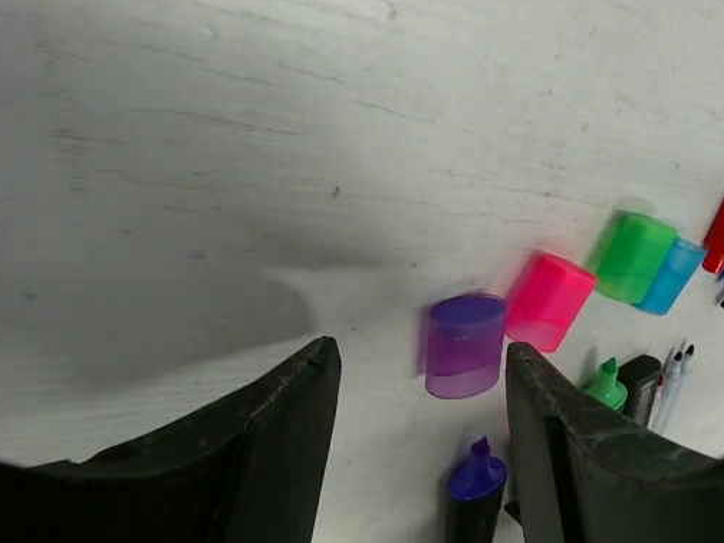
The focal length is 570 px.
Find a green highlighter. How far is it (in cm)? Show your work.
Location: (634, 244)
Edges: (609, 296), (649, 216)
Apparent size = sqrt((649 - 609)^2 + (296 - 216)^2) = 89 px
True size ≈ 3.2 cm
Depth = focal length * true size / apparent size = 570 * 3.2 / 89 = 20.5 cm
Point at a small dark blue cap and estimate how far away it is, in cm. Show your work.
Location: (481, 474)
Edges: (448, 493), (497, 458)
Apparent size = sqrt((497 - 448)^2 + (493 - 458)^2) = 60 px
True size ≈ 2.5 cm
Depth = focal length * true size / apparent size = 570 * 2.5 / 60 = 23.8 cm
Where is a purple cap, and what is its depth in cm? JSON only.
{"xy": [466, 323], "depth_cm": 17.2}
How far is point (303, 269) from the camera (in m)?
0.145
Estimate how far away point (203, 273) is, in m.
0.131
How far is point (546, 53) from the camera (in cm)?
14.9
